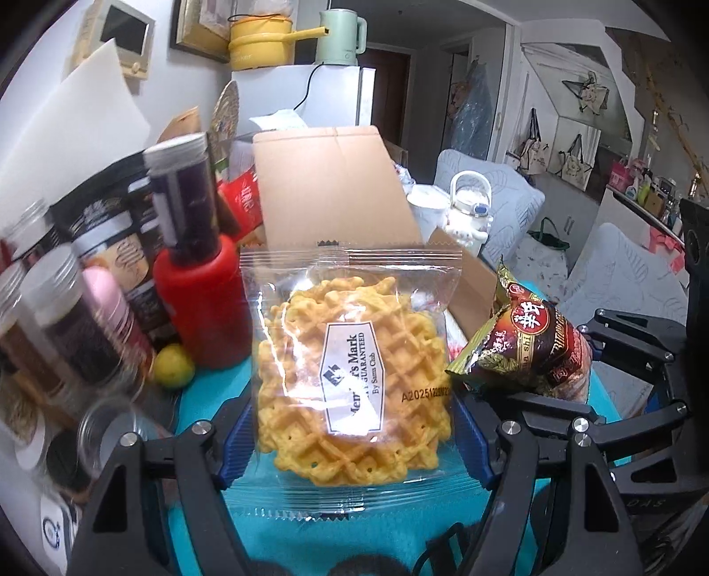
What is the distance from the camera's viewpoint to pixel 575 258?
152.6 cm

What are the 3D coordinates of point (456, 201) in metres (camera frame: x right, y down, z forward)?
(0.207, -0.196, 0.491)

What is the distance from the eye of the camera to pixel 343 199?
1.234 feet

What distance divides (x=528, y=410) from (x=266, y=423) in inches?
3.97

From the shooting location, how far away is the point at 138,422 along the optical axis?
147 millimetres

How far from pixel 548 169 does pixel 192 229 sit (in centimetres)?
245.3

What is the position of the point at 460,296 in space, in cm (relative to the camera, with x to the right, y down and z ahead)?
(14.7, -0.4, 35.1)

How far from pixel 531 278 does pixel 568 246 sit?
0.49m

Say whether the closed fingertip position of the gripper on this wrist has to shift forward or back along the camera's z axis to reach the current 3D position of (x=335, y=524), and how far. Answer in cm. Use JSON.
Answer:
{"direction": "forward", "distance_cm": 5.8}

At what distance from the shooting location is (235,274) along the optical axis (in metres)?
0.26

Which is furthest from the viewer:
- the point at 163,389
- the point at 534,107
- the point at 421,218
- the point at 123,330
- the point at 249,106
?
the point at 534,107

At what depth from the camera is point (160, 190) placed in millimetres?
167

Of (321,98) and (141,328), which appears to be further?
(321,98)

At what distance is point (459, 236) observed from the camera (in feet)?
1.63

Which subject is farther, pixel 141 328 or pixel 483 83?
pixel 483 83

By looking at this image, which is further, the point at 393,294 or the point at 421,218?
the point at 421,218

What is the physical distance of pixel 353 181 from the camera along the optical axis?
0.39 metres

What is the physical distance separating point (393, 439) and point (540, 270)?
5.877 feet

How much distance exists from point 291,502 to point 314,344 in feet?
0.19

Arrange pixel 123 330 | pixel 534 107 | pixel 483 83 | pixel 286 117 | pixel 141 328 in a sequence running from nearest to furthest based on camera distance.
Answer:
pixel 123 330
pixel 141 328
pixel 286 117
pixel 534 107
pixel 483 83

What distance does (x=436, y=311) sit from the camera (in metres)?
0.12

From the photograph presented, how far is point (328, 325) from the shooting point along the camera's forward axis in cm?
9.7

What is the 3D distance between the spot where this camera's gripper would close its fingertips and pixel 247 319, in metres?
0.22

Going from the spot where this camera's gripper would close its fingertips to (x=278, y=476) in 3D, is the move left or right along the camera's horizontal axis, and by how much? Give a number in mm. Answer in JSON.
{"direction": "left", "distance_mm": 25}

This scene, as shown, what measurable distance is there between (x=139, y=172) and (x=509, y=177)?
32.57 inches

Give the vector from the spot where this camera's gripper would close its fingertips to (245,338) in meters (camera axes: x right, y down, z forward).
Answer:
(-0.132, 0.013, 0.184)

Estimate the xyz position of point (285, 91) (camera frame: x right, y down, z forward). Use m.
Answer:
(-0.229, -0.701, 0.701)
